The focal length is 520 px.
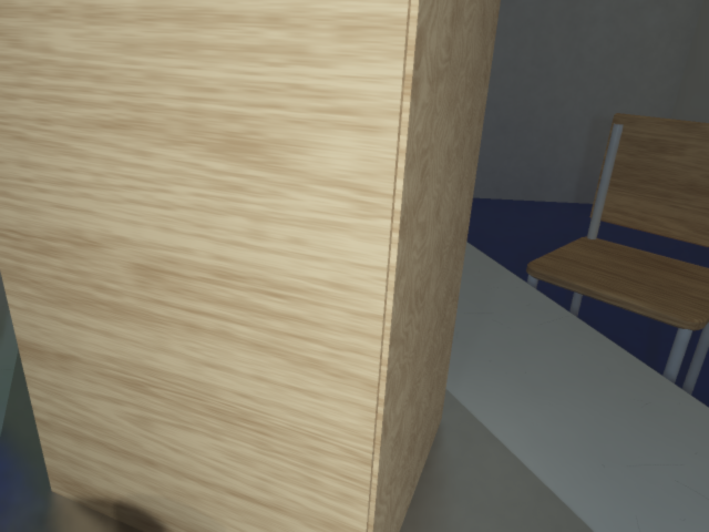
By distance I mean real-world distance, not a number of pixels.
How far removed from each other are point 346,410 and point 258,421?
6.1cm

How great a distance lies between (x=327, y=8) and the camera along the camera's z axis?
0.209 m

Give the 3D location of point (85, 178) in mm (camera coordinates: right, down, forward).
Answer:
(-152, -49, 292)

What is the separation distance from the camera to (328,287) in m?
0.256

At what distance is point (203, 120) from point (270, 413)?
16.7 centimetres

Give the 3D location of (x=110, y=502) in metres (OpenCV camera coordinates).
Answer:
(-0.189, 0.183, 0.399)

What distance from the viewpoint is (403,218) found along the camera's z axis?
23.9 cm

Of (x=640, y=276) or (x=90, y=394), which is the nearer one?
(x=90, y=394)

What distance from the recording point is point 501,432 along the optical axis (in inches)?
20.58

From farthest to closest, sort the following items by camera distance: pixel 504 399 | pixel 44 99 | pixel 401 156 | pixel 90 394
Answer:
1. pixel 504 399
2. pixel 90 394
3. pixel 44 99
4. pixel 401 156

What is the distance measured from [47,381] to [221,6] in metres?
0.297

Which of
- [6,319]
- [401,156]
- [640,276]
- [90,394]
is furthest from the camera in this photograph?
[640,276]

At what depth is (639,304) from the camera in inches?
48.58

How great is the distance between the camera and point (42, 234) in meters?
0.321

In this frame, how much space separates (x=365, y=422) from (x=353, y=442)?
0.017 metres

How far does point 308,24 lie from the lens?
215mm

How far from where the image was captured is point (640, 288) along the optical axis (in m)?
1.313

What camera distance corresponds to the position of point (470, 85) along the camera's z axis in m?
0.335

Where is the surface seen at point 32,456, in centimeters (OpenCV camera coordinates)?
(-28.8, 17.0, 46.0)

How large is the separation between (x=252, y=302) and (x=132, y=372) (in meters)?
0.118

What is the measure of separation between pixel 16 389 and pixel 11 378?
0.028 metres

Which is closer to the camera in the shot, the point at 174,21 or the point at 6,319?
the point at 174,21
